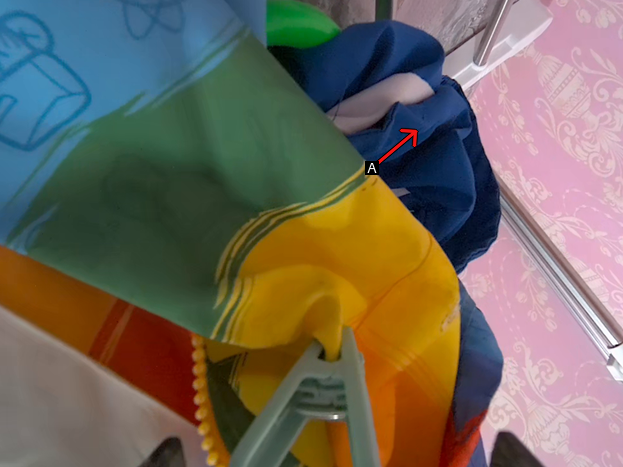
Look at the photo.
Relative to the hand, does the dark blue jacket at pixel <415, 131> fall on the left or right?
In the photo, the dark blue jacket at pixel <415, 131> is found to the right of the gripper.
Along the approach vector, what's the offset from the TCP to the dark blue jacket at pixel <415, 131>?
Moving straight along its axis, the tool tip reaches the level of the dark blue jacket at pixel <415, 131> after 0.143 m.
